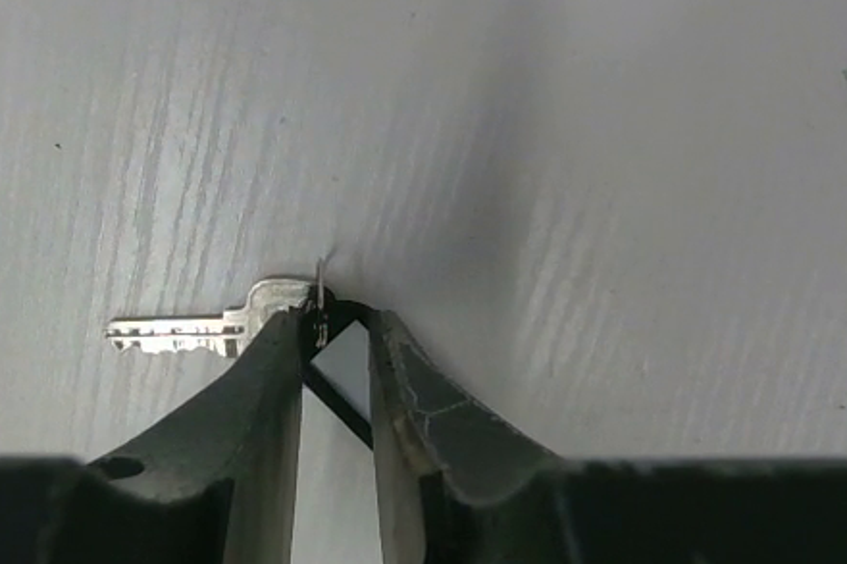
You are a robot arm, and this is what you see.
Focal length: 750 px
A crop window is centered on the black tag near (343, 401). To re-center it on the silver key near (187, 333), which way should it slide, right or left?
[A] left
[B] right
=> A
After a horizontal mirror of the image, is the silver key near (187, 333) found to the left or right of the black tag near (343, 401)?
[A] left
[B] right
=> B
